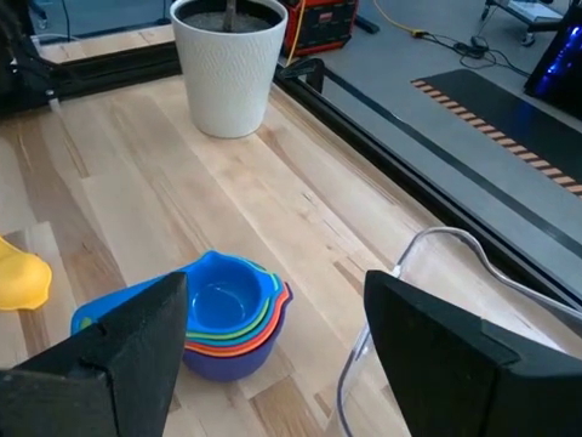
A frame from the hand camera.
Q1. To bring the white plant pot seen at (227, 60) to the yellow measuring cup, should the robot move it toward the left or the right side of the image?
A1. left

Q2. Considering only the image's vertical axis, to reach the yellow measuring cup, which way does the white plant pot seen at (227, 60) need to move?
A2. down

